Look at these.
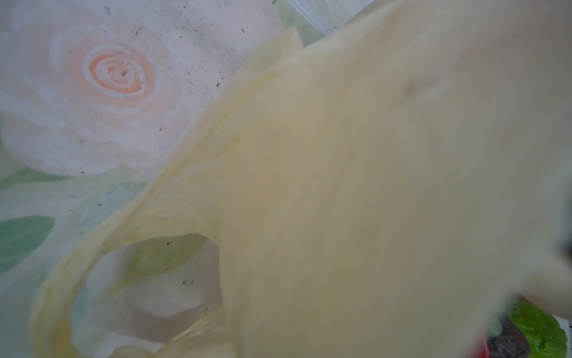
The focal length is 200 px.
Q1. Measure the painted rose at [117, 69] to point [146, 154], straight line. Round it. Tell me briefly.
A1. About 5 centimeters, straight-line.

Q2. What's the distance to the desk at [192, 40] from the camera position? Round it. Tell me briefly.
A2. Estimated at 15 centimeters.

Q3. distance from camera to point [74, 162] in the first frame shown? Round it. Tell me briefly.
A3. Looks like 11 centimeters.

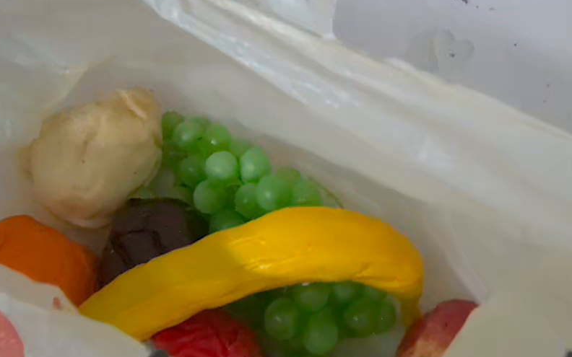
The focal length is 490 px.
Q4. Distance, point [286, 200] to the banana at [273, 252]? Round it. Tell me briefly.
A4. roughly 5 centimeters

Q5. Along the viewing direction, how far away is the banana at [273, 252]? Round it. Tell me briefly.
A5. The depth is 23 centimeters.

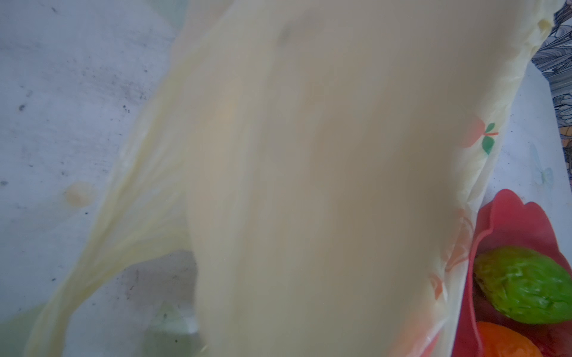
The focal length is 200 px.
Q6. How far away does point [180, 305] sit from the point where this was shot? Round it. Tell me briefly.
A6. Around 11 centimeters.

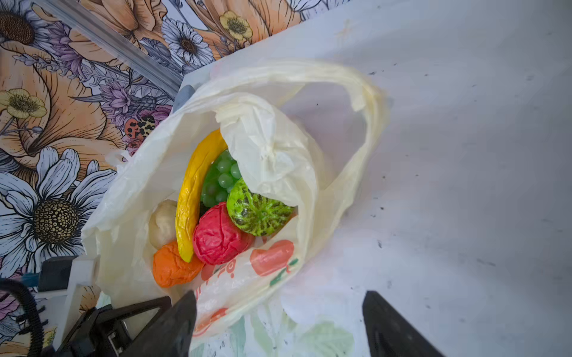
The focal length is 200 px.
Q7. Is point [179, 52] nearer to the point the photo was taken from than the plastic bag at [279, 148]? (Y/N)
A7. N

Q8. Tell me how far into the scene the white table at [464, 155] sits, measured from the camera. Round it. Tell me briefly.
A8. Looks like 16 centimeters.

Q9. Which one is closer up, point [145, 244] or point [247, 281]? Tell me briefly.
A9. Point [247, 281].

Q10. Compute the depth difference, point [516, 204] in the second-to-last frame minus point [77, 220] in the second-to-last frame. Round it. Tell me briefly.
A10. That's about 11 centimeters.

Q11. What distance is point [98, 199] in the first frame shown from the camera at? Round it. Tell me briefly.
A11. 11 centimeters.

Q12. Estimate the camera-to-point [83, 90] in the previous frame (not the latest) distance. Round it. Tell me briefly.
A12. I'd estimate 11 centimeters.

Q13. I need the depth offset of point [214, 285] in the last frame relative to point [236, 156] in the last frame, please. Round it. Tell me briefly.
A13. 3 centimeters more distance.

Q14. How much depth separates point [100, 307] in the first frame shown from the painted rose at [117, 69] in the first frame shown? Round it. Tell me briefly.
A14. About 2 centimeters.

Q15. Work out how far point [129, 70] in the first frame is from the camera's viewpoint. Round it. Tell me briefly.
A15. 13 centimeters, roughly.

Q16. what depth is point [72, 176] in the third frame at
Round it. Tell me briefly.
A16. 10 centimeters or so.

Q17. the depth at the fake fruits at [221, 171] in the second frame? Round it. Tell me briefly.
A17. Approximately 28 centimeters.

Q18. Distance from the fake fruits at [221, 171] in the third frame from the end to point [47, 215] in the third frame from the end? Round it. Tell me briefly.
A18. It comes to 10 centimeters.

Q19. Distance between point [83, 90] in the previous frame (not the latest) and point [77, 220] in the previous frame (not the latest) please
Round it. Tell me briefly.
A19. 7 centimeters or so.

